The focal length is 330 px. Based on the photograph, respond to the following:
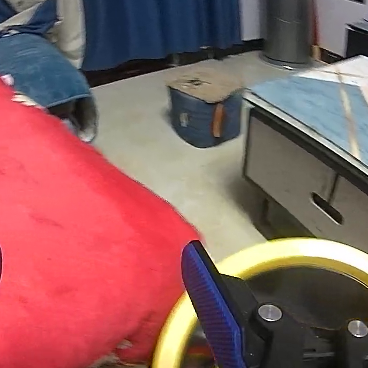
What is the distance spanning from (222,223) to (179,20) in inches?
56.37

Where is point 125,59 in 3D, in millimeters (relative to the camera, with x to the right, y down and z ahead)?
(-336, -765, 1905)

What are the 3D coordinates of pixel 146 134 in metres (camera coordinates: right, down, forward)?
(-0.168, -0.226, 1.479)

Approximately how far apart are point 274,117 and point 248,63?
62.64 inches

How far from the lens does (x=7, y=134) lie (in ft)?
1.224

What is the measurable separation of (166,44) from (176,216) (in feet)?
6.249

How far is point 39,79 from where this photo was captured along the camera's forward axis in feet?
2.959

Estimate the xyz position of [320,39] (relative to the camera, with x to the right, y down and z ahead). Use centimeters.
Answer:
(109.8, -103.1, 216.4)

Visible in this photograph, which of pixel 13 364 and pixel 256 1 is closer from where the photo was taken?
pixel 13 364

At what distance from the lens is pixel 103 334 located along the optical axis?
0.736 ft

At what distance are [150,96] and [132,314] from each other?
1.653 metres

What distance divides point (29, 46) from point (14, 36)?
9.87 inches

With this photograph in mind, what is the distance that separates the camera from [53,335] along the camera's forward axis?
200 millimetres

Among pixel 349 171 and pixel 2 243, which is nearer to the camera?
pixel 2 243

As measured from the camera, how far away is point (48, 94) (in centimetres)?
91.0

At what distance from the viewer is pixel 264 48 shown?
7.317 ft

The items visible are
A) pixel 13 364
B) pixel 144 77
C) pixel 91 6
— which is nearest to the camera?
pixel 13 364

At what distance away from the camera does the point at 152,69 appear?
2087mm

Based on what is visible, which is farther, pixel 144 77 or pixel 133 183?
pixel 144 77

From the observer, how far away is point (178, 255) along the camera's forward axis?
27.2 cm

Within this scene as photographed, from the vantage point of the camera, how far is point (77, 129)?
3.541ft

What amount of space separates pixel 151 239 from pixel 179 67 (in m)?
2.044

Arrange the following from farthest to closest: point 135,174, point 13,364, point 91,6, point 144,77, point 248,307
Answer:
point 144,77, point 91,6, point 135,174, point 13,364, point 248,307
